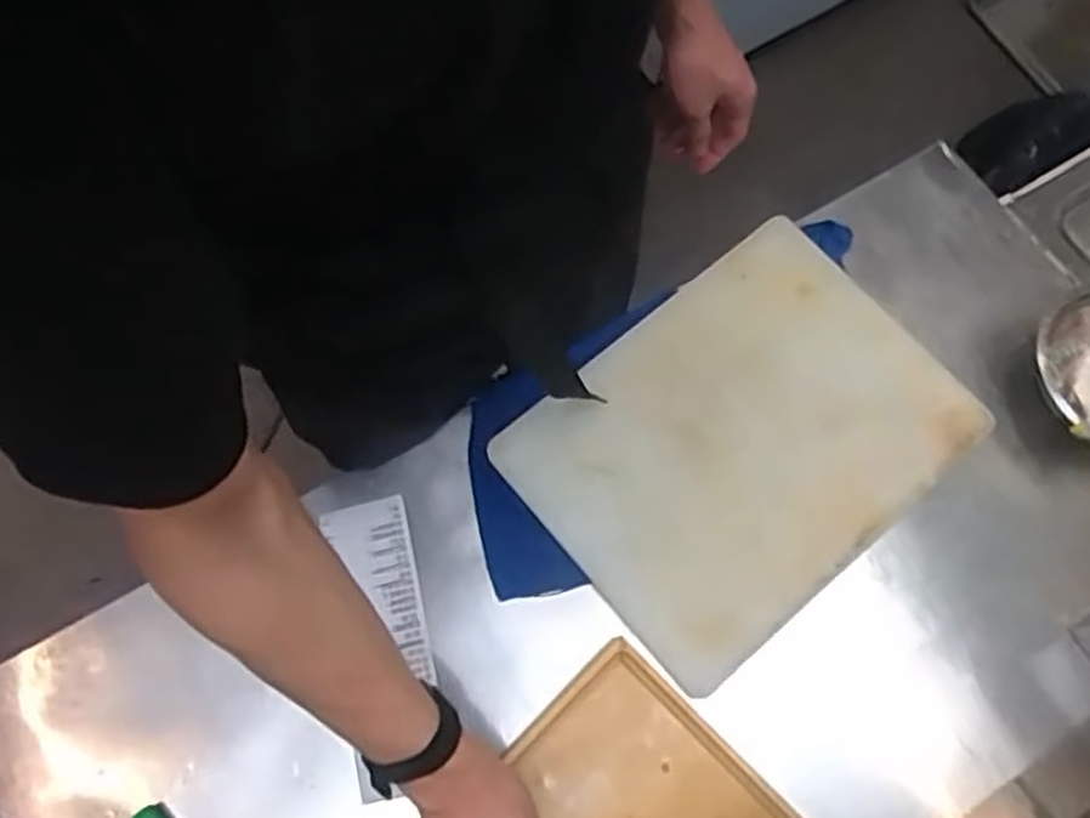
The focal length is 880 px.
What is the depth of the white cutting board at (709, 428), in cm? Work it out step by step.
Edge pixels: (597, 593), (893, 319)
Actual size ≈ 37.5 cm
Size in pixels = √((893 - 597)² + (593 - 319)²) = 403 px
Depth = focal length · actual size / size in pixels = 880 · 37.5 / 403 = 81.9 cm
